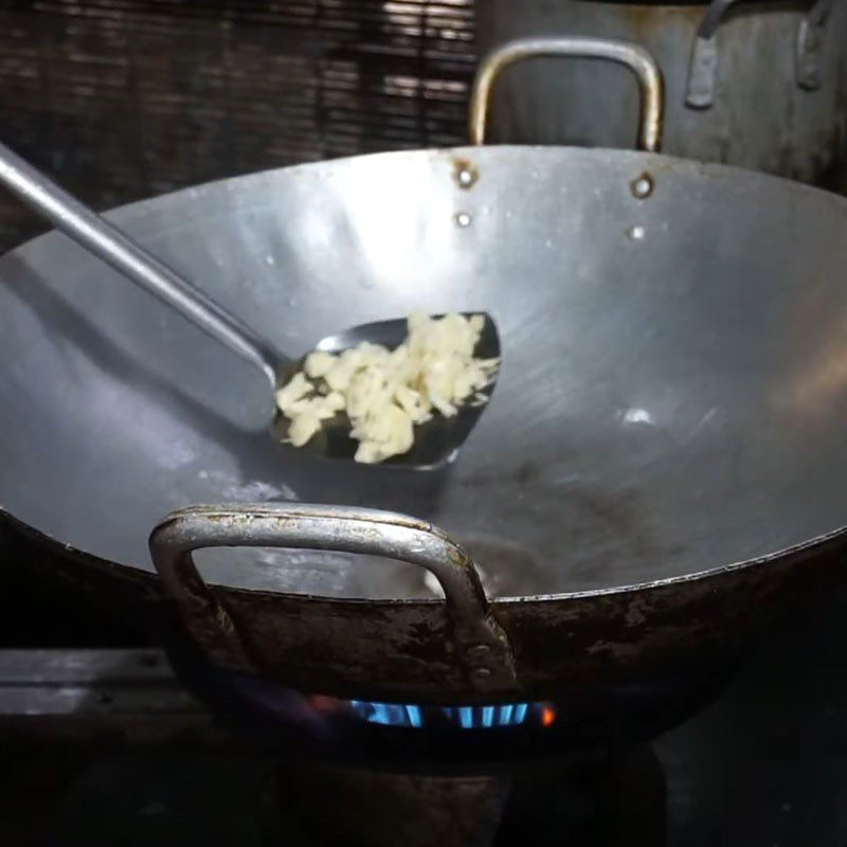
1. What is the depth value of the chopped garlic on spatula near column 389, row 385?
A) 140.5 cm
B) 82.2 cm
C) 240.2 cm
B) 82.2 cm
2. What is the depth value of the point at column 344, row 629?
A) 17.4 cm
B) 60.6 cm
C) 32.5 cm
B) 60.6 cm
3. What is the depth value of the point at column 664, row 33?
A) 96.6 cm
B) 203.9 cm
A) 96.6 cm
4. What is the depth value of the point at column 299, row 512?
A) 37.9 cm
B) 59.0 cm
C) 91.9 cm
B) 59.0 cm
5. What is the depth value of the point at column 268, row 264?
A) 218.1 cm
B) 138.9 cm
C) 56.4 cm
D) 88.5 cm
D) 88.5 cm
